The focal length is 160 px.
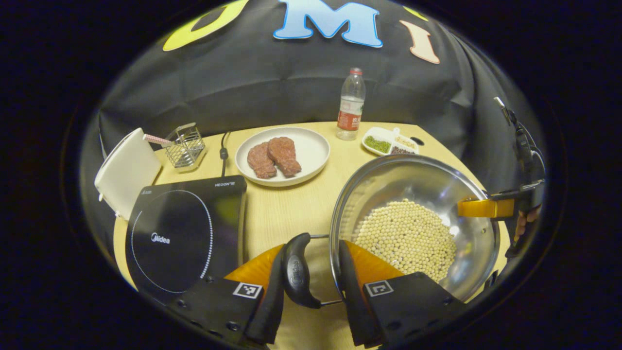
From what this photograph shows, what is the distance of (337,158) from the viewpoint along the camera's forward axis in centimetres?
35.0

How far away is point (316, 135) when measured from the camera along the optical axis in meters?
0.37

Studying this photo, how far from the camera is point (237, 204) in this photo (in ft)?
0.64

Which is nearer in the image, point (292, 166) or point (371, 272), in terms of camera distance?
point (371, 272)

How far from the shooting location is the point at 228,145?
39.5 centimetres

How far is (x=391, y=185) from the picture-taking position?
0.22 metres

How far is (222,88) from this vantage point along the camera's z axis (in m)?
0.34

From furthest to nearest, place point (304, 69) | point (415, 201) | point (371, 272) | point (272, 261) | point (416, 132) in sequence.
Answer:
point (416, 132) → point (304, 69) → point (415, 201) → point (272, 261) → point (371, 272)

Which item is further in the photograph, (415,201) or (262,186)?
(262,186)

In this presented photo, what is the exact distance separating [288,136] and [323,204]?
0.23m

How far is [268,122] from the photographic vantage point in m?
0.47

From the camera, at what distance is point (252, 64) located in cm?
30.9

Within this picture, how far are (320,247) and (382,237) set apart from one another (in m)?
0.09

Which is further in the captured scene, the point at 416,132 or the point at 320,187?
the point at 416,132

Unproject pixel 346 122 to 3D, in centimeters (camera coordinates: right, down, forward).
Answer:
(9.2, -15.7, 36.6)

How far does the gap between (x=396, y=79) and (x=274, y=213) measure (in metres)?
0.60

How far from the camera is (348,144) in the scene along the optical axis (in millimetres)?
395

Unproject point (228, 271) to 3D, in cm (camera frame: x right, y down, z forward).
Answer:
(-9.0, 11.7, 12.3)

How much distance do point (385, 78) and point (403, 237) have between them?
0.53 metres

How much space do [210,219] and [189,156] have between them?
0.24 meters

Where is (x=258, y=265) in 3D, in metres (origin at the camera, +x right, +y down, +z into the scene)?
(-0.041, 0.078, 0.097)

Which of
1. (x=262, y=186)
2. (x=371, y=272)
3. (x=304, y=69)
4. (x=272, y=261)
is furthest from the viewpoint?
(x=304, y=69)

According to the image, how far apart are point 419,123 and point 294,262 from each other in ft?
2.46
